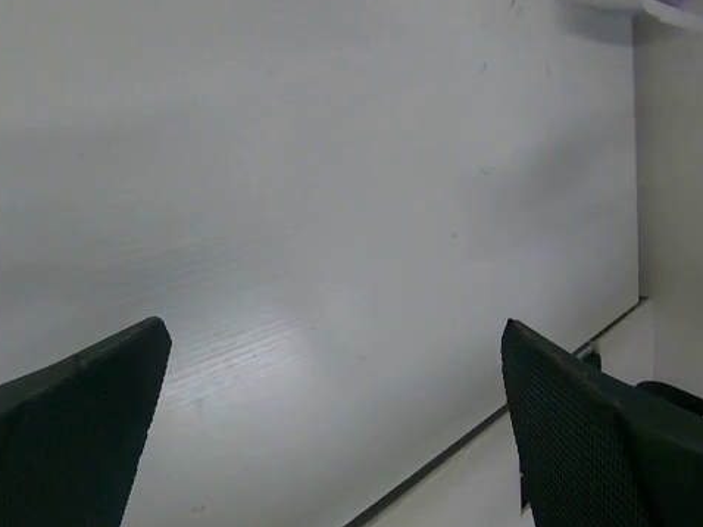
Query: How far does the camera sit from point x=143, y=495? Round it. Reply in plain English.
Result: The range from the camera to point x=143, y=495 is 33cm.
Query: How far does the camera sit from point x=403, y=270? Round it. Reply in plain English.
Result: The range from the camera to point x=403, y=270 is 48cm.
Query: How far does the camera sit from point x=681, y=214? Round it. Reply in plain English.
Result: The range from the camera to point x=681, y=214 is 80cm.
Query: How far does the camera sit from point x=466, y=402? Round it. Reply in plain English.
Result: The range from the camera to point x=466, y=402 is 56cm.
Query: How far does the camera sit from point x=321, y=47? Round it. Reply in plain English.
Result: The range from the camera to point x=321, y=47 is 40cm.
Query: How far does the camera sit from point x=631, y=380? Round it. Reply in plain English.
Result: The range from the camera to point x=631, y=380 is 83cm.
